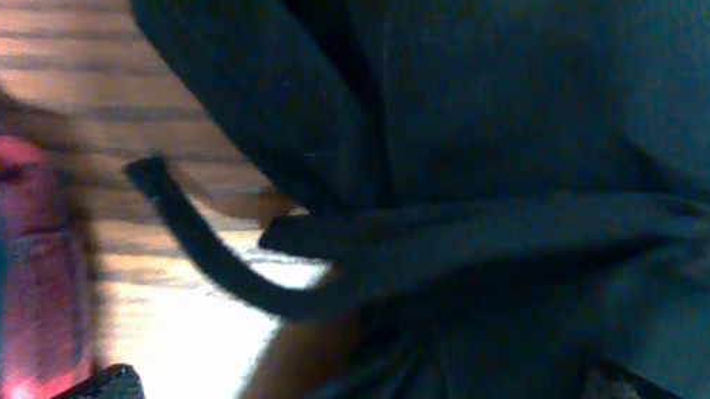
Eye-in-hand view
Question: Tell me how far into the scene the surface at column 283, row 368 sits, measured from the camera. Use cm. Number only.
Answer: 14.1

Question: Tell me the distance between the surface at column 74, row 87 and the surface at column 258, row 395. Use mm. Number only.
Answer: 104

